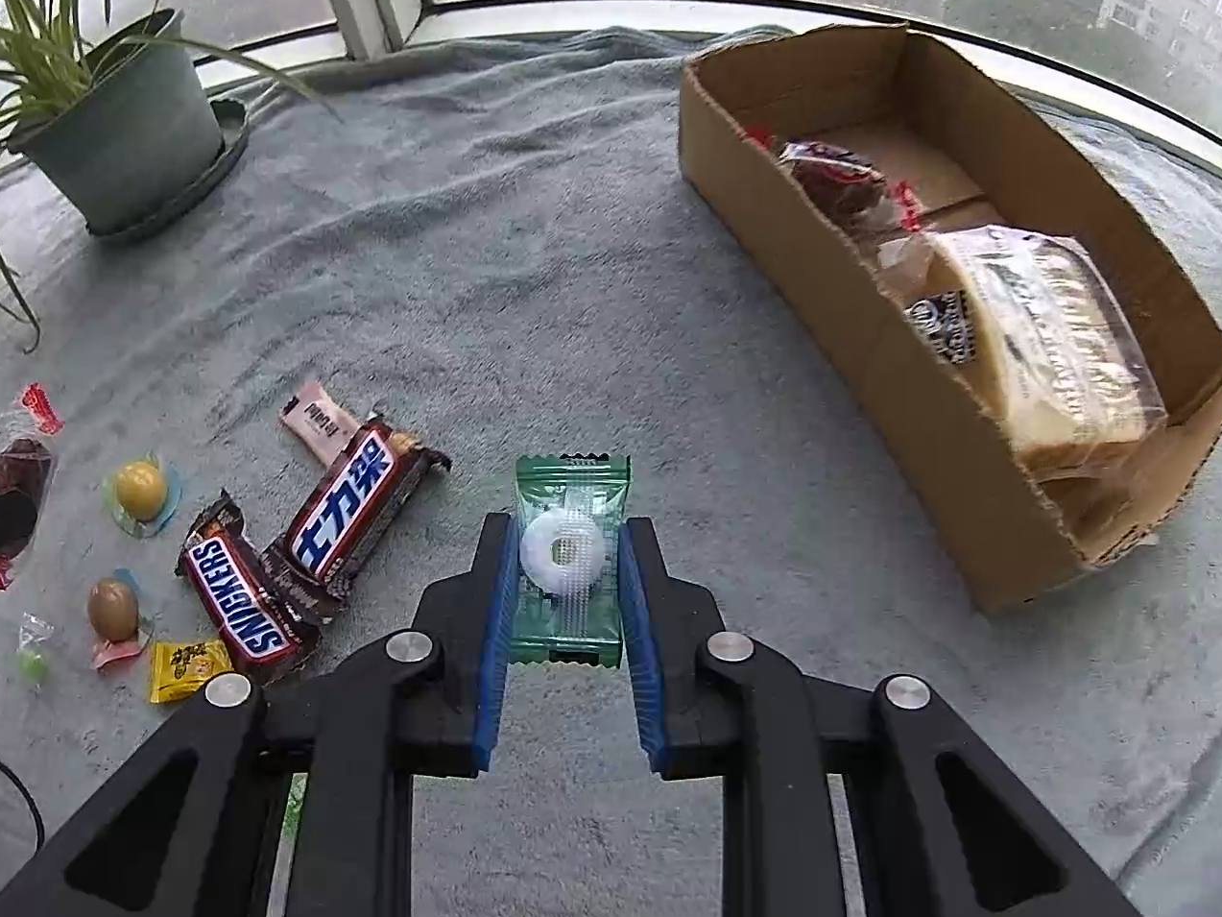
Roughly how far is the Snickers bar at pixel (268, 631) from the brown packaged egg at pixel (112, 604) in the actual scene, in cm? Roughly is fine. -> approx. 8 centimeters
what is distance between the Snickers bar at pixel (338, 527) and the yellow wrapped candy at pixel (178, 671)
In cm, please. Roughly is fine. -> approx. 9 centimeters
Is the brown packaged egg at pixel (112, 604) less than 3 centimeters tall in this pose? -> yes
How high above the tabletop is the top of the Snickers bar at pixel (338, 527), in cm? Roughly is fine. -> approx. 2 centimeters
